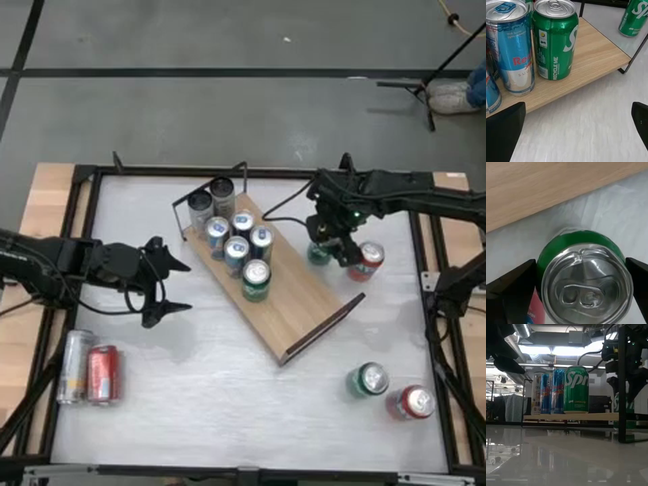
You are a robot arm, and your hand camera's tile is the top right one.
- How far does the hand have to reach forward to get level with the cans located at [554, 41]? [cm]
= 10.2
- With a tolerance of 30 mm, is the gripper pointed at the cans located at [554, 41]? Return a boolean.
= False
